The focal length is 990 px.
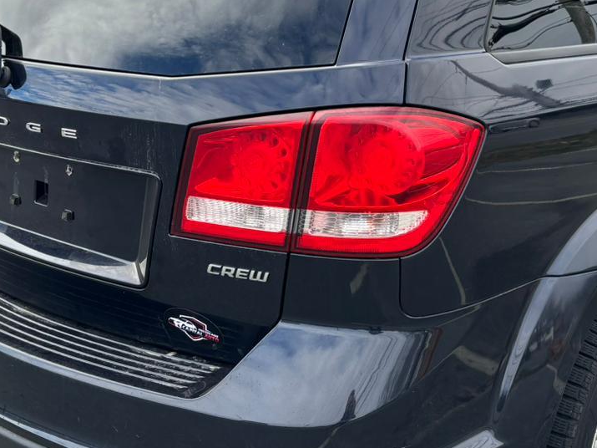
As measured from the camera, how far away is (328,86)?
1.79 metres

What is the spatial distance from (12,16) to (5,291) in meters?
0.64

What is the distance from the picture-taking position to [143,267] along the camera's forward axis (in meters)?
2.01

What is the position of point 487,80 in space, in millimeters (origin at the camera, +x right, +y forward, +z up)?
(371, 1914, 281)

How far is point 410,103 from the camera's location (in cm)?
180

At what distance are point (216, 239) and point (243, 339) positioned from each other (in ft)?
0.65

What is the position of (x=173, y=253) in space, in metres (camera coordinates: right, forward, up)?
(-0.24, 1.95, -0.06)

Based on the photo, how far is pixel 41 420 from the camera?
217cm

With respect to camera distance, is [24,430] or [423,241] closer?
[423,241]

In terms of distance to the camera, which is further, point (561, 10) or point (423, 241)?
point (561, 10)

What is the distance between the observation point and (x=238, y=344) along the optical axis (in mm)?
1925

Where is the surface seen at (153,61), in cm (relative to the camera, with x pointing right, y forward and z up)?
(-29, 198, 32)

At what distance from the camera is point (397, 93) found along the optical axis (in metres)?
1.79

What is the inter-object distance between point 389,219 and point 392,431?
1.29ft

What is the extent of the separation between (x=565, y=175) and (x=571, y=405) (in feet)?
1.62

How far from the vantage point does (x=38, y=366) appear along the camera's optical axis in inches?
84.2

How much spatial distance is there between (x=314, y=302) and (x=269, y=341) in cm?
12

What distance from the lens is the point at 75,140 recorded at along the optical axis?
6.71 ft

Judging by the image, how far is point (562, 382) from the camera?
2.07 m

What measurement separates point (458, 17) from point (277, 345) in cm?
73
